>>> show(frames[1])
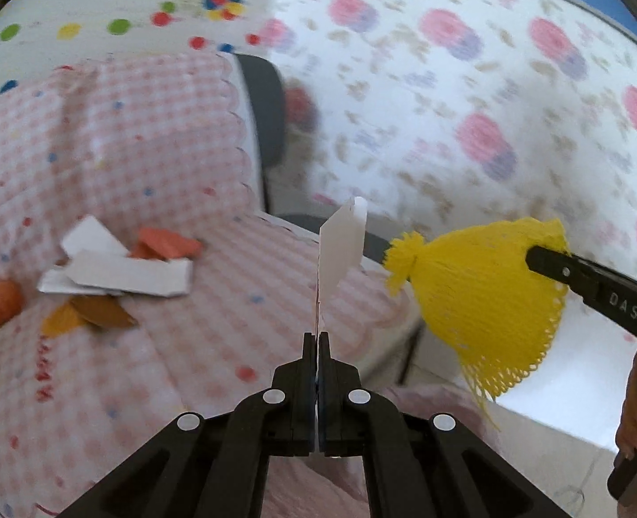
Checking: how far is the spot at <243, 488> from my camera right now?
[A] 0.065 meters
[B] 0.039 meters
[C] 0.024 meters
B
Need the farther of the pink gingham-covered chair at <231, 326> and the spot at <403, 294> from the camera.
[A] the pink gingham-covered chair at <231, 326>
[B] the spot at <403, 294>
B
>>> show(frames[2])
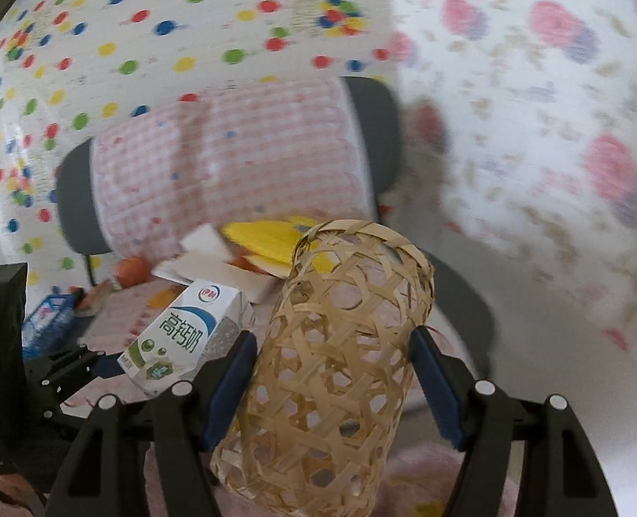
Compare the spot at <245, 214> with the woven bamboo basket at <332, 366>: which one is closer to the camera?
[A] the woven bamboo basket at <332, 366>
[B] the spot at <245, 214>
A
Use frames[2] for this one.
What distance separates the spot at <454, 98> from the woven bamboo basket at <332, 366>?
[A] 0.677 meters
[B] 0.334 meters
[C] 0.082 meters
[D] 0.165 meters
A
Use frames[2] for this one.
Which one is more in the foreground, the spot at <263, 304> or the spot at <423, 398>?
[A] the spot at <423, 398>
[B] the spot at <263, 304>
A
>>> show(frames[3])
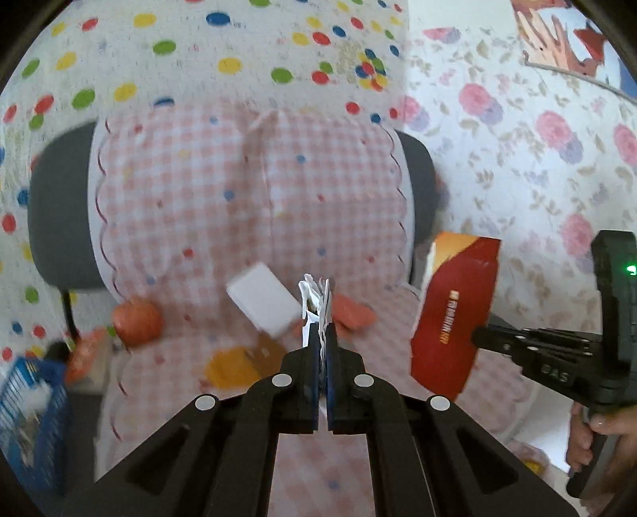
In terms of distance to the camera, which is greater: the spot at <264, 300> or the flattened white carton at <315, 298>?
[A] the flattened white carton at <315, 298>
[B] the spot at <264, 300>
B
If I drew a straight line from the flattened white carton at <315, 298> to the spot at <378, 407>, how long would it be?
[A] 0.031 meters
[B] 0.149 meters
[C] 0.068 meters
C
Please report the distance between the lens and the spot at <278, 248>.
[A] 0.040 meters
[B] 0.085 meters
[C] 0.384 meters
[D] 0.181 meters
C
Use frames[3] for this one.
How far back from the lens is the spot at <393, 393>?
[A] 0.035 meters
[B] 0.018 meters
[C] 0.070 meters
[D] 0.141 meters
C
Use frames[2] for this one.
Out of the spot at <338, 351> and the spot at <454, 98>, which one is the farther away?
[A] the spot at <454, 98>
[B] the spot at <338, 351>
A
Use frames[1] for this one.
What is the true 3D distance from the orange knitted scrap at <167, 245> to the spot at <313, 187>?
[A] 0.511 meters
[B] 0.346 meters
A
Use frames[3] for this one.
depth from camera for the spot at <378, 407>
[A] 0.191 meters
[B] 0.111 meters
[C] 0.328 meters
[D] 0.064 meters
D
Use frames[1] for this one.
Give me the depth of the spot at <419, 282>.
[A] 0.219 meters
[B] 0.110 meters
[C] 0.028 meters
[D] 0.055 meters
A
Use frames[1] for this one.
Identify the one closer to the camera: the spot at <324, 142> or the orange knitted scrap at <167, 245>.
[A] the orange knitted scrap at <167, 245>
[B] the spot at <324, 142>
A
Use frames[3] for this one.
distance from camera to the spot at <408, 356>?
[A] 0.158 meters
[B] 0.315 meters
B
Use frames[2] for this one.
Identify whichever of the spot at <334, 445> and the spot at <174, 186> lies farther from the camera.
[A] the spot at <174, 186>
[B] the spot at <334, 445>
A
